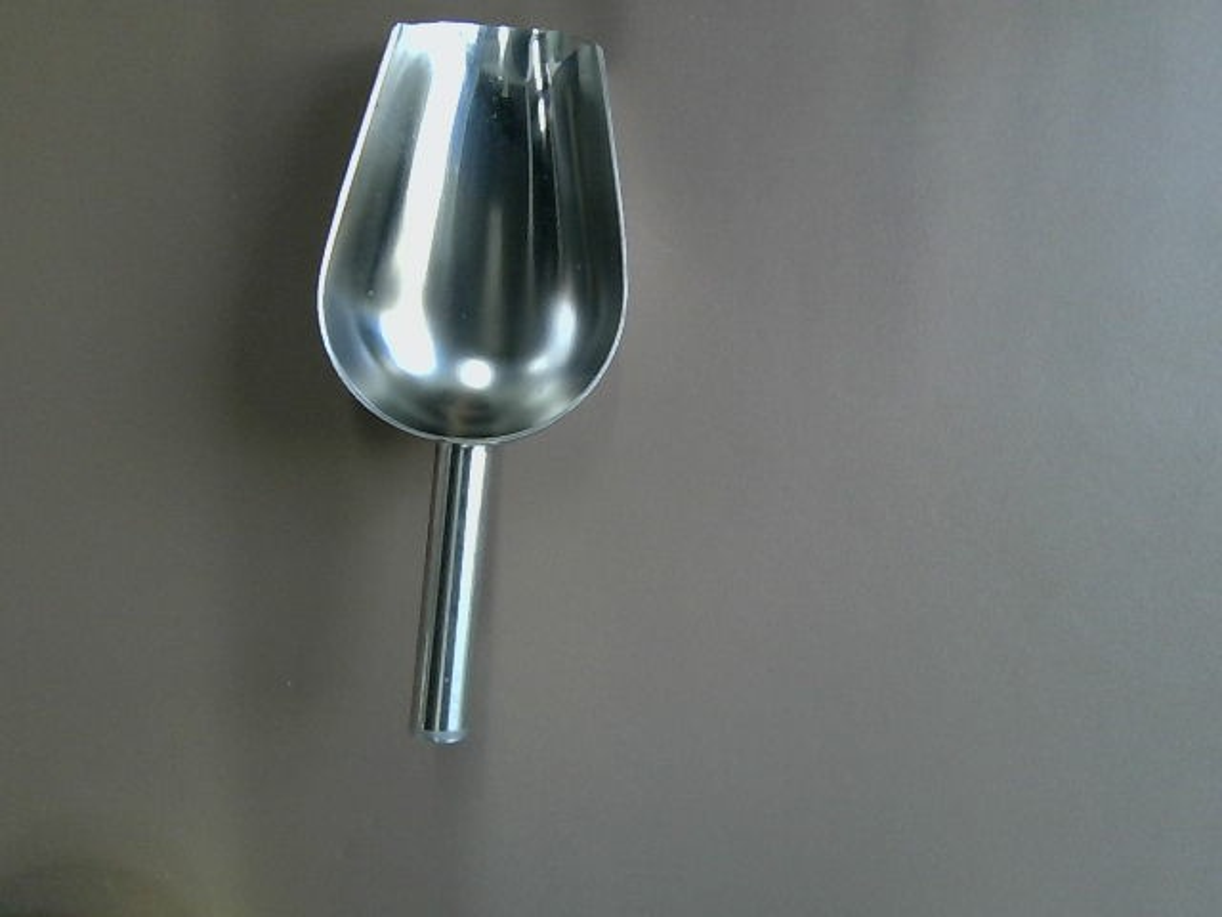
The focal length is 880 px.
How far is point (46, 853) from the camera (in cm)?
33.7
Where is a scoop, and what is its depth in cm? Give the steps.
Location: (474, 268)
Endpoints: (344, 383), (596, 383)
Size in pixels = 596 − 344 = 252 px
Real size ≈ 8.0 cm
Depth = focal length × real size / size in pixels = 880 × 8.0 / 252 = 27.9 cm
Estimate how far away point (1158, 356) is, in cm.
32.2
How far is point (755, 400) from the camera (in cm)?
32.2
